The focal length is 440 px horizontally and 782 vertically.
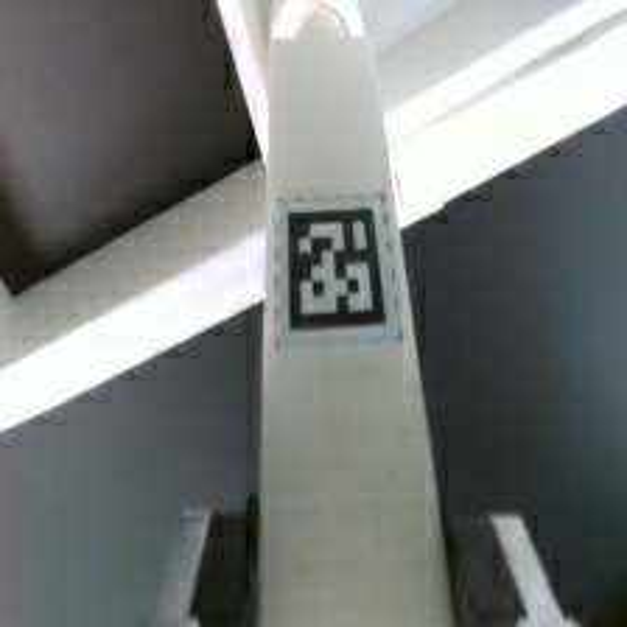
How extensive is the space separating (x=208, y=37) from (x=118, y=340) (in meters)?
0.082

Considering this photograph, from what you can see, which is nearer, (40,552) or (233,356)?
(233,356)

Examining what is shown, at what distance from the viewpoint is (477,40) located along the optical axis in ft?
0.527

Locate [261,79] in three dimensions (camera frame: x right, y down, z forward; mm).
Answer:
(-19, -44, 152)

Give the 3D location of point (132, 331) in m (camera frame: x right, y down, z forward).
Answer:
(-0.080, 0.006, 0.191)

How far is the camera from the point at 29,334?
0.200 metres

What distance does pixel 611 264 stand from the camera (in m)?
0.237

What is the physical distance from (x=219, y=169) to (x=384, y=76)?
7.6cm

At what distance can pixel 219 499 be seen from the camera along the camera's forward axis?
0.297 m

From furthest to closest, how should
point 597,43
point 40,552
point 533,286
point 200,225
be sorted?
point 40,552 → point 533,286 → point 200,225 → point 597,43

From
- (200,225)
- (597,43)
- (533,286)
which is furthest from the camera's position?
(533,286)

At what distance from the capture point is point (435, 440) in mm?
287

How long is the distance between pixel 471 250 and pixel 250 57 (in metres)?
0.132

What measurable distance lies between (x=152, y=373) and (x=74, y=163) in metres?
0.079

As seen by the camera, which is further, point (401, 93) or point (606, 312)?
point (606, 312)

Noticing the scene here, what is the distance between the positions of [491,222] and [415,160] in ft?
0.234

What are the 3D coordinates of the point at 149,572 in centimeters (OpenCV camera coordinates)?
(-12.4, 10.9, 32.6)

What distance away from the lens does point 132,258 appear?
0.645 feet

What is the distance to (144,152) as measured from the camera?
0.628 ft

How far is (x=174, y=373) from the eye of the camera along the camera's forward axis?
0.247 m

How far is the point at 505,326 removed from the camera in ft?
0.819

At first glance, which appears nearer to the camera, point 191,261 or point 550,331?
point 191,261

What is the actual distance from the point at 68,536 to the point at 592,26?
33.4 centimetres
